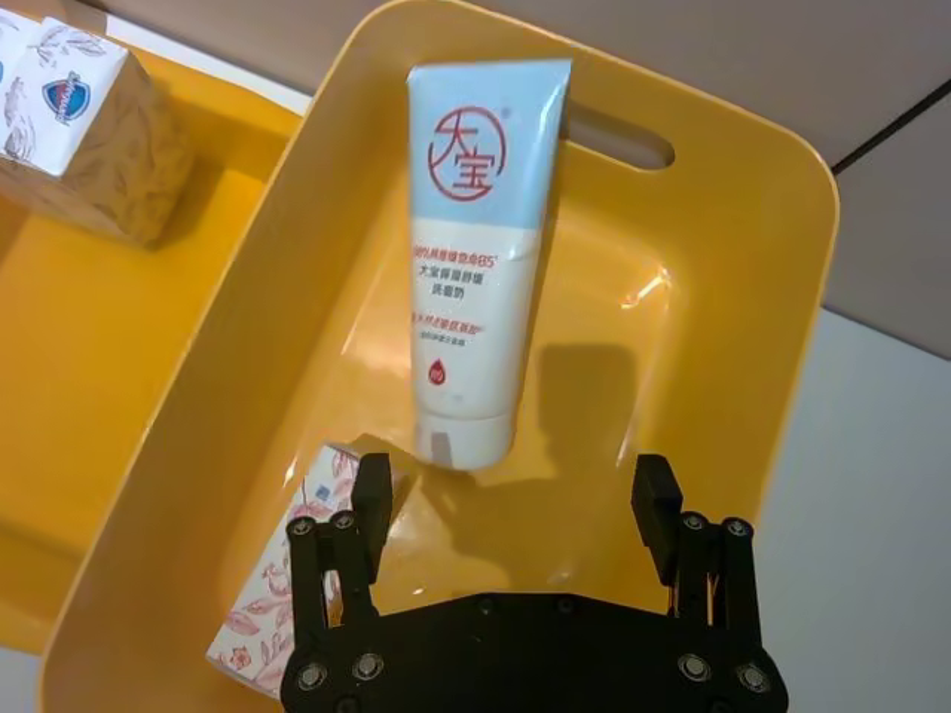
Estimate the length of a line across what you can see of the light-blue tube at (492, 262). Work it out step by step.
True size ≈ 17.5 cm
Edge pixels: (488, 62), (496, 460)
Apparent size = √((496 − 488)² + (460 − 62)²) = 398 px
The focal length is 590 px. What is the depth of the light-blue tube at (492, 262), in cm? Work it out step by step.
Distance from the camera = focal length × true size ÷ apparent size = 590 × 17.5 ÷ 398 = 25.9 cm
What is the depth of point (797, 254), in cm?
23.6
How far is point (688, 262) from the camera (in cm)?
32.1
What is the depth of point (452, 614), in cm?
11.9
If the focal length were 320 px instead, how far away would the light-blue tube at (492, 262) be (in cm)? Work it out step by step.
Distance from the camera = focal length × true size ÷ apparent size = 320 × 17.5 ÷ 398 = 14.1 cm
